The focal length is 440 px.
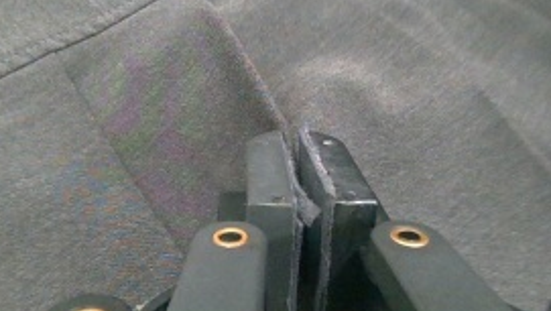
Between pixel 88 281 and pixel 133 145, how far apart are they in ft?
0.142

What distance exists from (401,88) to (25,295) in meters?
0.143

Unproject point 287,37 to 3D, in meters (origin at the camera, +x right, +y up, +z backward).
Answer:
(0.004, 0.045, -0.170)

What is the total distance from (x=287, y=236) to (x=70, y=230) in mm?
76

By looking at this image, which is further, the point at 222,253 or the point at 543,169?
the point at 543,169

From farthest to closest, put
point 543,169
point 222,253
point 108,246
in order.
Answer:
1. point 543,169
2. point 108,246
3. point 222,253

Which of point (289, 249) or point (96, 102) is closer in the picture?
point (289, 249)

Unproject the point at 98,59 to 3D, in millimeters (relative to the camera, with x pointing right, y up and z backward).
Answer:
(-61, 33, -148)

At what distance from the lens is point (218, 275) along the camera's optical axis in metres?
0.063

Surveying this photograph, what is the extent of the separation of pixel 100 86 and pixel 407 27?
0.412 feet

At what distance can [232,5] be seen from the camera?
0.558 feet

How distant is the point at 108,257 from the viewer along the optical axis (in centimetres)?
12.4

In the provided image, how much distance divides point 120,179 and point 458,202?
11.3 centimetres

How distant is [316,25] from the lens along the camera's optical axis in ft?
0.578

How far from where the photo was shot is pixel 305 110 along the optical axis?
15.7 cm

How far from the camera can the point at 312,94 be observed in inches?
6.30

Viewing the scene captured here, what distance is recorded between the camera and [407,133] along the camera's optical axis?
161 millimetres

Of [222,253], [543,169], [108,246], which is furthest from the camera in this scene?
[543,169]

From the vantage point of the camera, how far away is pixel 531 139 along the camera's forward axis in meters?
0.178

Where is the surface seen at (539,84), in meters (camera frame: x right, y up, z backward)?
(0.114, 0.031, -0.198)

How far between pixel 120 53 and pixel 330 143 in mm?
87

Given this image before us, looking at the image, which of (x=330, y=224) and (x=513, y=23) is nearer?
(x=330, y=224)

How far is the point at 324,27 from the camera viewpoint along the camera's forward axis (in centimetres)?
17.7
